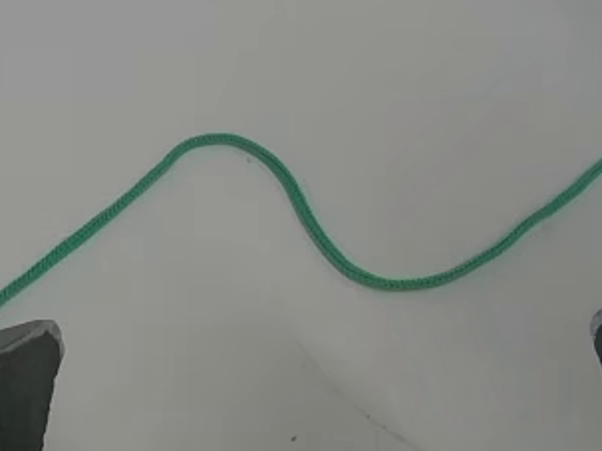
the spot at (412, 308) z distance from camera: 0.166 m
viewer distance to the spot at (301, 183): 0.189 m
lens-to-spot at (38, 267) distance: 0.169 m
the spot at (332, 408) distance to camera: 0.150 m
camera range to the spot at (416, 229): 0.179 m
estimated depth of the spot at (320, 255): 0.175 m
